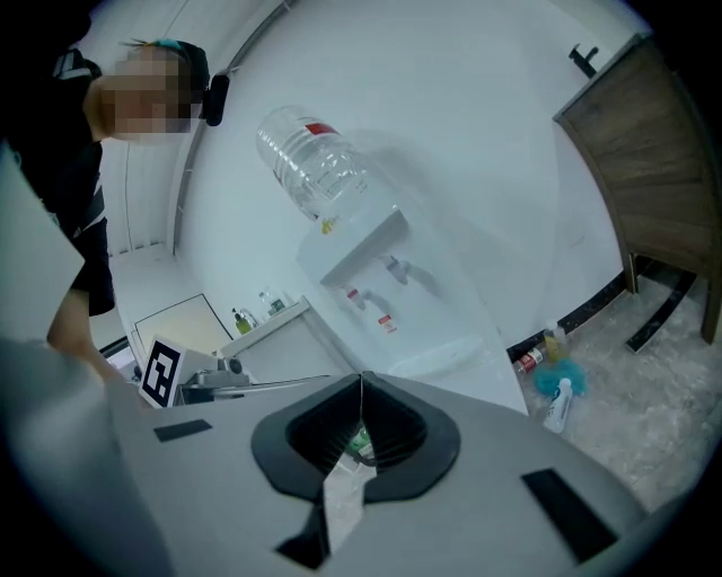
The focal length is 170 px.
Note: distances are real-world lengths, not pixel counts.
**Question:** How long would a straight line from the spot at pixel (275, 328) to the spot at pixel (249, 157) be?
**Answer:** 978 mm.

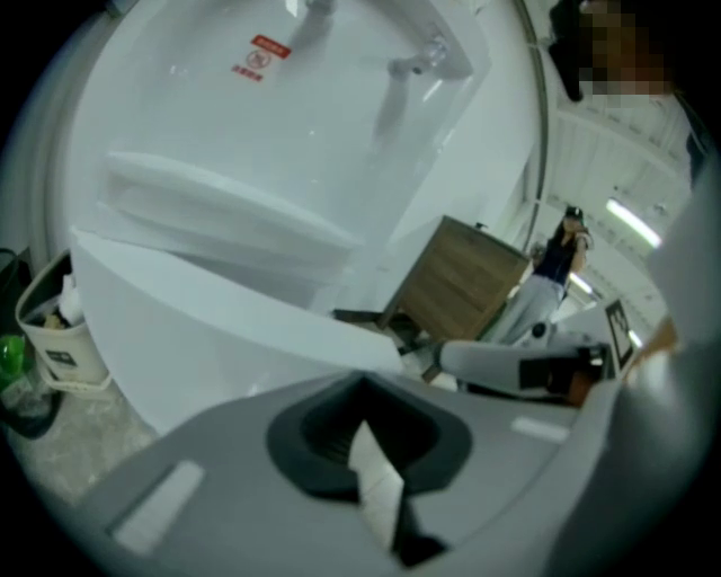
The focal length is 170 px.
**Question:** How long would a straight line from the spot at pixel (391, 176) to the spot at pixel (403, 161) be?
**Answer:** 23 mm.

